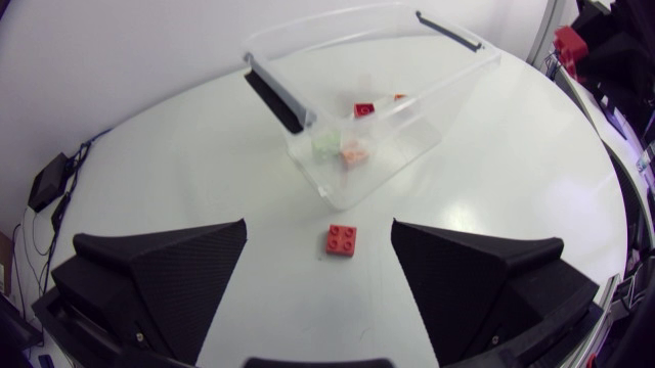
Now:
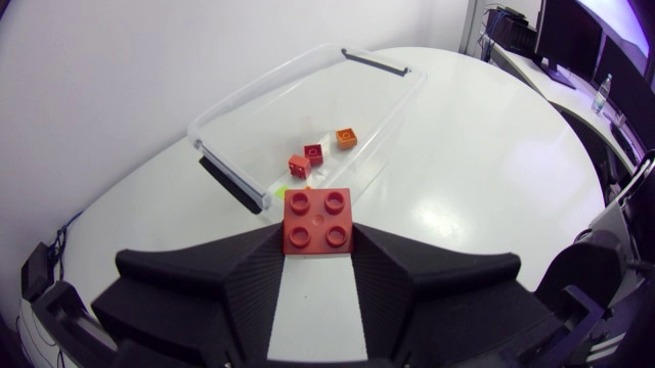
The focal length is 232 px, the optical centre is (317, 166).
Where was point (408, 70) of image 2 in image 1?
[482, 46]
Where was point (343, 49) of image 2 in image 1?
[418, 12]
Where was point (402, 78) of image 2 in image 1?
[474, 53]
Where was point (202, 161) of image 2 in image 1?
[248, 76]
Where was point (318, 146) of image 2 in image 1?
[371, 105]
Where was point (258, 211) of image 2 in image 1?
[298, 130]
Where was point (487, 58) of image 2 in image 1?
[551, 79]
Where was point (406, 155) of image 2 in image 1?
[460, 140]
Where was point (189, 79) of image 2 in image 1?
[252, 15]
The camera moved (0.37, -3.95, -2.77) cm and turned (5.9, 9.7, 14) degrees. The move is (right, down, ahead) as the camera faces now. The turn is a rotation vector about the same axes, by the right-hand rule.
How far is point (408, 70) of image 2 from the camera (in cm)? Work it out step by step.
In image 1: (482, 46)
Lens distortion: too large to triangulate
Depth ≈ 30.2 cm
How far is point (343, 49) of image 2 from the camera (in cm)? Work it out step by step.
In image 1: (418, 12)
Lens distortion: too large to triangulate
Depth ≈ 35.4 cm
